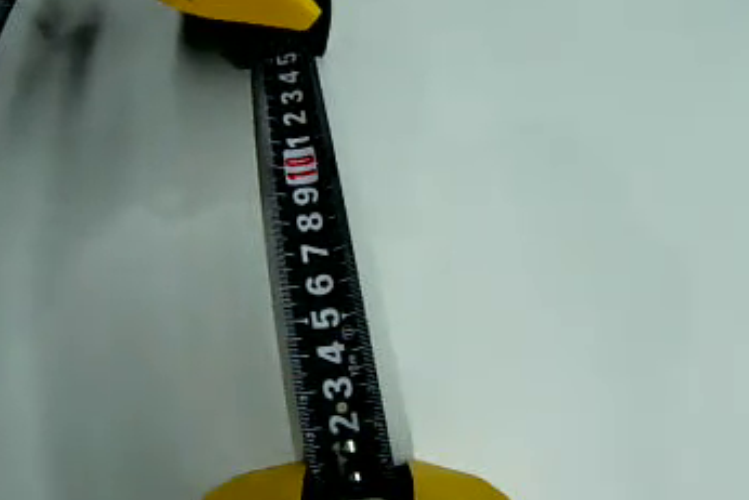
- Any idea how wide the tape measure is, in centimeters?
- 2.4 centimeters.
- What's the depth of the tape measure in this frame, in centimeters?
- 12.3 centimeters.
